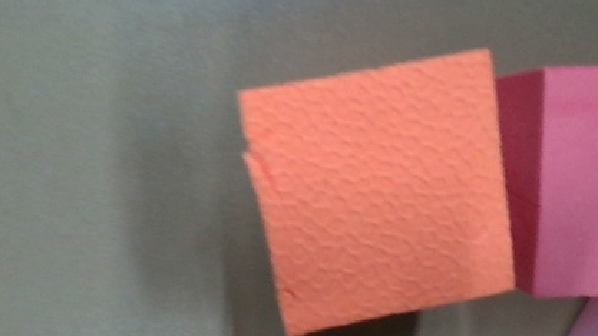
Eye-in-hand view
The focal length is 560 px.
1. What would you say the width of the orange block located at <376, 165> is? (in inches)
Approximately 2.2 in
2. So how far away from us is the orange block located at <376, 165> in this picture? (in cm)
Approximately 12.6 cm
